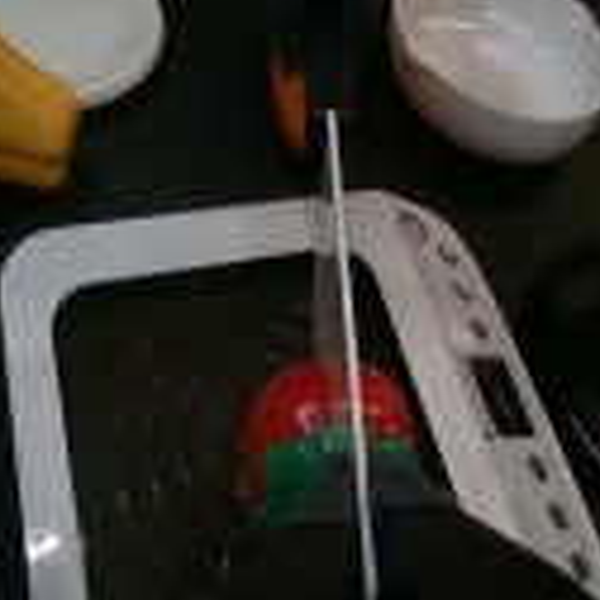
In camera coordinates, the point at (154, 159) has a depth of 33.3 cm.
In camera coordinates, the point at (183, 150) has a depth of 33.9 cm.
Comparing how far the point at (59, 154) and the point at (559, 88) are from the camera, the farther is the point at (559, 88).
